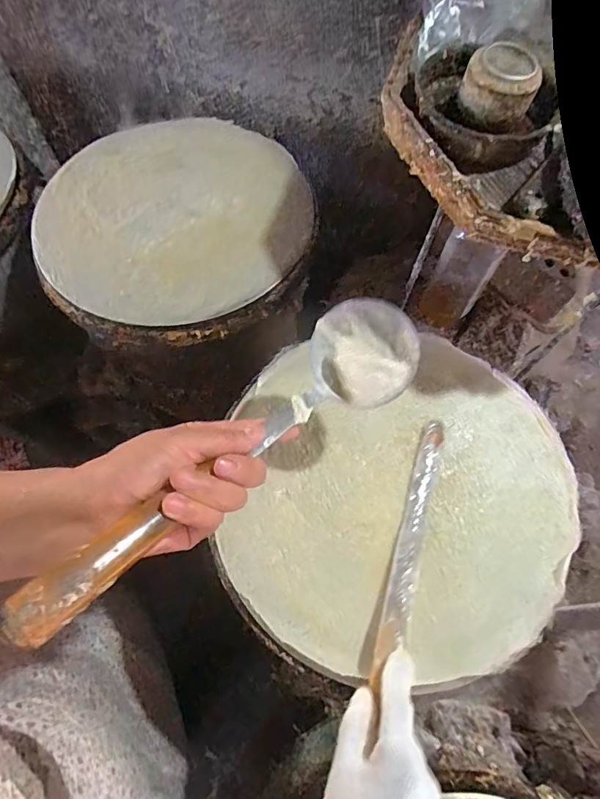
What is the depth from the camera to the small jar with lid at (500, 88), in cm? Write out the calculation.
Edge pixels: (460, 84), (541, 84)
True size across the view ≈ 7.3 cm
Apparent size = 541 - 460 = 81 px
Focal length ≈ 450 px
Distance from the camera = focal length × true size / apparent size = 450 × 7.3 / 81 = 40.6 cm
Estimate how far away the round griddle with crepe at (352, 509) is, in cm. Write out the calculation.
Edge pixels: (283, 652), (549, 419)
True size across the view ≈ 37.6 cm
Apparent size = √((549 - 283)² + (652 - 419)²) = 354 px
Distance from the camera = focal length × true size / apparent size = 450 × 37.6 / 354 = 47.8 cm
